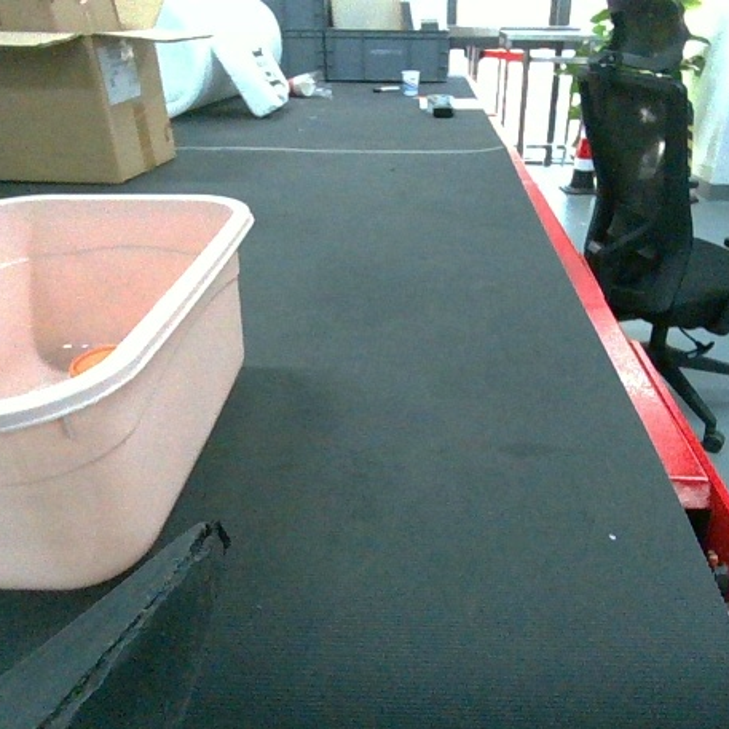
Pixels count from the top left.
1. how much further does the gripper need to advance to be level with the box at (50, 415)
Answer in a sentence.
Looking down the gripper's axis, the fingertips are behind the box at (50, 415) by 0.145 metres.
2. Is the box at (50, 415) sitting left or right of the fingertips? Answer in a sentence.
The lateral correction needed for the box at (50, 415) is to the left.
